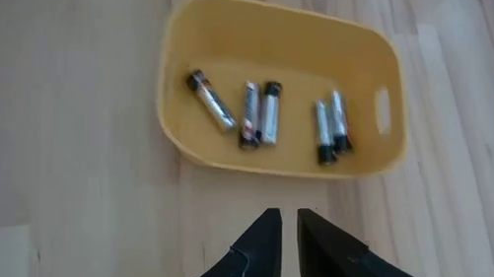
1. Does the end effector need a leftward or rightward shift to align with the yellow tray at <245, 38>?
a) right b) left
b)
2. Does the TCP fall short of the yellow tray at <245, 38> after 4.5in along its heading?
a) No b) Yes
b)
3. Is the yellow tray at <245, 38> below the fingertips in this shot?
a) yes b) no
b)
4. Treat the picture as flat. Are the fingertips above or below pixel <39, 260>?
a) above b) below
a)
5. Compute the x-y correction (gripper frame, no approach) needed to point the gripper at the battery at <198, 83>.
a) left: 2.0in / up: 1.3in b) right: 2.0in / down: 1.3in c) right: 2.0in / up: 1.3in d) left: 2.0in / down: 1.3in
a)
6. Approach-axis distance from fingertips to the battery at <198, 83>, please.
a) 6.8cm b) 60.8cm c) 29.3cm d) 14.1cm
d)
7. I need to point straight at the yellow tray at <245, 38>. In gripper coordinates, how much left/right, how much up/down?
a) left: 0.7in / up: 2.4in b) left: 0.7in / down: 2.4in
a)
